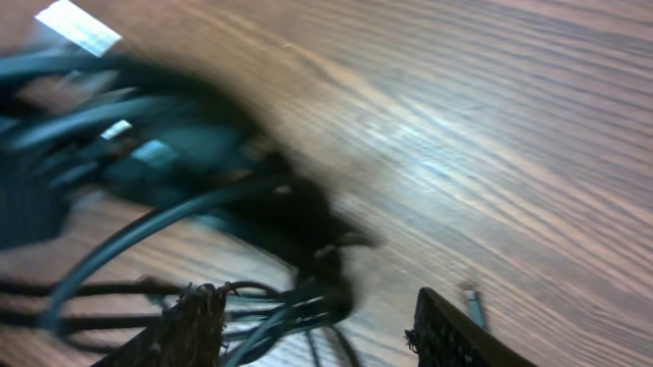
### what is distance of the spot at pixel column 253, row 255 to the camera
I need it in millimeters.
approx. 266 mm

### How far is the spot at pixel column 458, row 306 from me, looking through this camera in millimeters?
approx. 244 mm

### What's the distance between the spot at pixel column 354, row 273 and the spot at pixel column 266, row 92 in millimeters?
approx. 158 mm

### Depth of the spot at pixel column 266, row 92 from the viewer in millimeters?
approx. 263 mm

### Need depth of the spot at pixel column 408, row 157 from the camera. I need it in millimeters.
approx. 248 mm

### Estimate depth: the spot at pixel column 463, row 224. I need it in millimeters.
approx. 243 mm

